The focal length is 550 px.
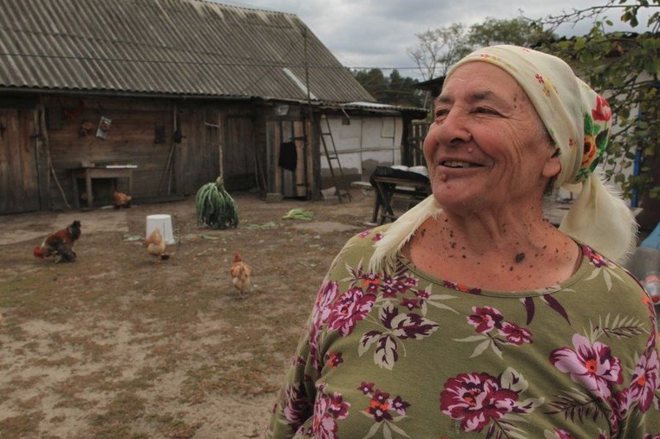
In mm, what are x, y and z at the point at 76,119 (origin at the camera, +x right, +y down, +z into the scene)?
(-5884, -2327, 13169)

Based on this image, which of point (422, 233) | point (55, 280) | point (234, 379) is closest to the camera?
point (422, 233)

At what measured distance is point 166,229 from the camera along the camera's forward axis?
30.5ft

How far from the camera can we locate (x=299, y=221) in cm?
1213

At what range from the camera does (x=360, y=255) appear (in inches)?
55.5

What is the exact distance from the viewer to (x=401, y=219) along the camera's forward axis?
1.46 meters

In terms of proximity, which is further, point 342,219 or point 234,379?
point 342,219

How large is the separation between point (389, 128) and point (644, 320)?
58.3 feet

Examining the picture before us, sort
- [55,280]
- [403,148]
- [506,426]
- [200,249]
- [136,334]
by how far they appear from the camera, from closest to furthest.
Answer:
[506,426]
[136,334]
[55,280]
[200,249]
[403,148]

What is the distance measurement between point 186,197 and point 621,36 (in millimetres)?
12409

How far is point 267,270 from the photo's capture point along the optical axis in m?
8.16

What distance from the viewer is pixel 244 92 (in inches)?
620

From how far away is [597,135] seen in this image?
131cm

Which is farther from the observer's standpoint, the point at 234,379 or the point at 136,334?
the point at 136,334

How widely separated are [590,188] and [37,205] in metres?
13.5

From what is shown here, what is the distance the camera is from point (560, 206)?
681 cm

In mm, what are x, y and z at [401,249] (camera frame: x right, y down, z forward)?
(183, 77, 1373)

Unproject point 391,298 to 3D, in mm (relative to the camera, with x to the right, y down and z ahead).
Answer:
(145, 185, 1268)

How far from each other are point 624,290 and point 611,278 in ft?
0.13

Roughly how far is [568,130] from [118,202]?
43.8ft

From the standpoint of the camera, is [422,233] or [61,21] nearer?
[422,233]

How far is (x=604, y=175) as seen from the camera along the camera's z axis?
13.9 ft

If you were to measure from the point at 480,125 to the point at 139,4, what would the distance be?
1809 centimetres
